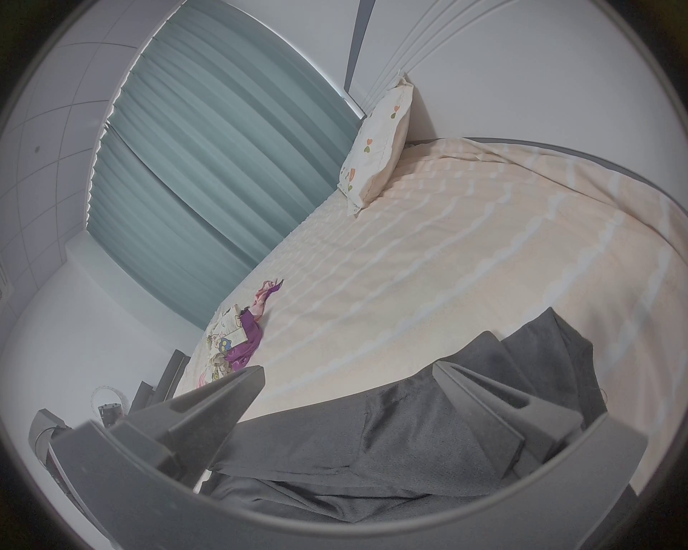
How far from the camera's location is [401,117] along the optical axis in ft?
1.293

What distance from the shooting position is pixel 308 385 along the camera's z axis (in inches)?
10.04

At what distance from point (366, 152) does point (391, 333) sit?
0.523 m

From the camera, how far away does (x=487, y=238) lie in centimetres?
20.0

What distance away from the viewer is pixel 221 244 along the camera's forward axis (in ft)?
5.221

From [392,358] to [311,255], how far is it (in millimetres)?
464

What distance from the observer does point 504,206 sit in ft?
0.668

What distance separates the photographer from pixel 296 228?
3.955 ft

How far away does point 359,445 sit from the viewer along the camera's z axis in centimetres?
14.1

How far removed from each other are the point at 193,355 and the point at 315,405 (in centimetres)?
150.0

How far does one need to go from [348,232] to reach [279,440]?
1.603 feet

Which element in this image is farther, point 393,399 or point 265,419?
point 265,419

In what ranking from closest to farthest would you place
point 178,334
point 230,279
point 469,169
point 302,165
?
1. point 469,169
2. point 302,165
3. point 230,279
4. point 178,334

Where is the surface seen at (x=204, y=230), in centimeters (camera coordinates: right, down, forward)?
(-132.0, -42.7, 148.9)

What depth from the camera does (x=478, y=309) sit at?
0.528ft

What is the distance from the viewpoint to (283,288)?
59.7cm

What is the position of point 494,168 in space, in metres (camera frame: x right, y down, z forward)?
(0.282, -0.198, 0.254)

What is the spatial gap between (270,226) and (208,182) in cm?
69.4

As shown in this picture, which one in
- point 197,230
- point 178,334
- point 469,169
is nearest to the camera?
point 469,169

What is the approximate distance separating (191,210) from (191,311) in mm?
1420

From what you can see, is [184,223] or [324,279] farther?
[184,223]

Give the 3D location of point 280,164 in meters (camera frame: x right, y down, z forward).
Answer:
(-0.501, -0.887, 1.305)

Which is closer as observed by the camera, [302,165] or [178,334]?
[302,165]
